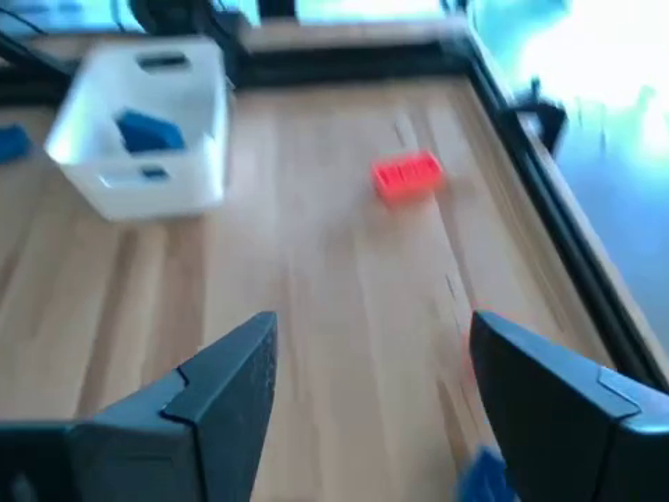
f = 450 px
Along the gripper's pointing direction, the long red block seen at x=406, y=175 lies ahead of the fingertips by 36 centimetres.
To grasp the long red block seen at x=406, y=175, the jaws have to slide right.
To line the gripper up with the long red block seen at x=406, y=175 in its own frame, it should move 6 centimetres to the right and 3 centimetres down.
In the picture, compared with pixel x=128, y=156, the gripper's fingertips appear lower.
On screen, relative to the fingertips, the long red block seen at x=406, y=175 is higher.
